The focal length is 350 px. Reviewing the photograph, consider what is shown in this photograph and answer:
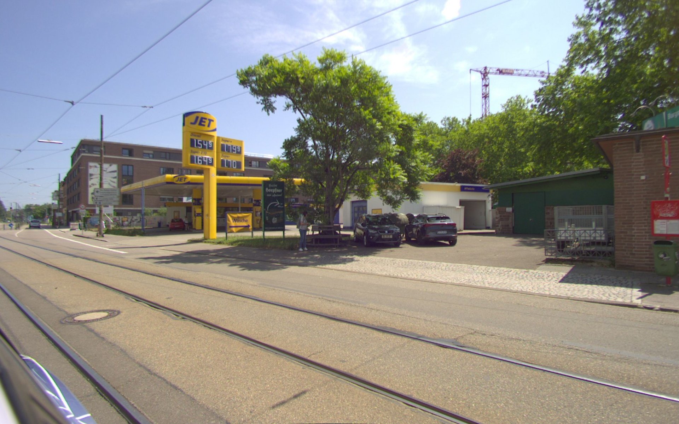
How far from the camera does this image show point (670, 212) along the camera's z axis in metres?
7.35

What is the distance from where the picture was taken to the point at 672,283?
7.40m

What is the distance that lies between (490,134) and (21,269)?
156ft

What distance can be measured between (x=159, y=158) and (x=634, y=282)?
8598cm

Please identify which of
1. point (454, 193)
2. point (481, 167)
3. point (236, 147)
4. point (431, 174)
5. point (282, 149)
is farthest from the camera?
point (481, 167)

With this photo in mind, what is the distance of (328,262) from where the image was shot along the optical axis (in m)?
12.5

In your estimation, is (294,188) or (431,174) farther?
(294,188)

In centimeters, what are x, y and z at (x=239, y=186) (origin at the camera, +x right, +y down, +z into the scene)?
(-963, -247, 3591)

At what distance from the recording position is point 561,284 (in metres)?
7.92

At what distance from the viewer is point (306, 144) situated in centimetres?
1923

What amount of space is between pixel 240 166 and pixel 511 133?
36.8 metres

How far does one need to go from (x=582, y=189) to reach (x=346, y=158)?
572 inches

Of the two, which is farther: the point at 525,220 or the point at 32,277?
the point at 525,220

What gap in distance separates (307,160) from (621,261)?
16.5m

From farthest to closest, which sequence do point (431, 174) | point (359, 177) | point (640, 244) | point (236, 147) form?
point (236, 147) → point (359, 177) → point (431, 174) → point (640, 244)

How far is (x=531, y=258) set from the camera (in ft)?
38.0

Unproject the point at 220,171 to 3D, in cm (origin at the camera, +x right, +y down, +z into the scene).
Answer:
(-765, -259, 2379)

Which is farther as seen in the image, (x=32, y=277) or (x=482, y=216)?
(x=482, y=216)

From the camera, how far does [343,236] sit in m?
17.0

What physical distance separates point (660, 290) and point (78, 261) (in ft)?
57.1

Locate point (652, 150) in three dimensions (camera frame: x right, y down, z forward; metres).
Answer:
(7.84, -1.45, 8.70)

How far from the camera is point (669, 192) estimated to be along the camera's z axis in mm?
8484

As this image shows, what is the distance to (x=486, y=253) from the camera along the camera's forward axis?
43.3 ft
